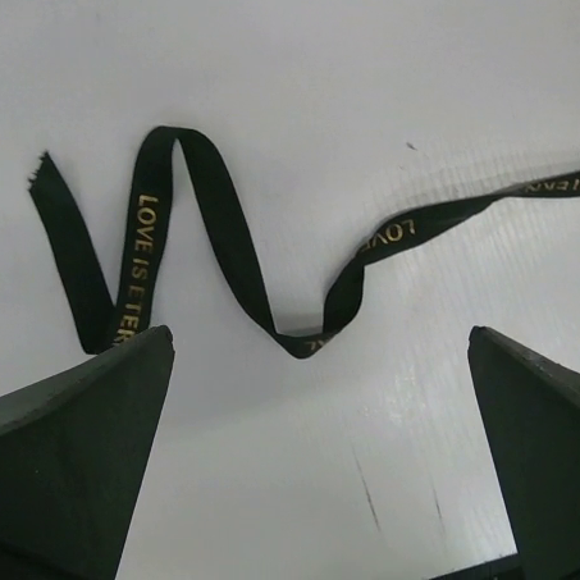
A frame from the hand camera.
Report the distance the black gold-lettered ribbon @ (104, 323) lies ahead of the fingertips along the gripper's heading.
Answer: Roughly 0.081 meters.
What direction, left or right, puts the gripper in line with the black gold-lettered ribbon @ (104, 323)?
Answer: Hmm, left.
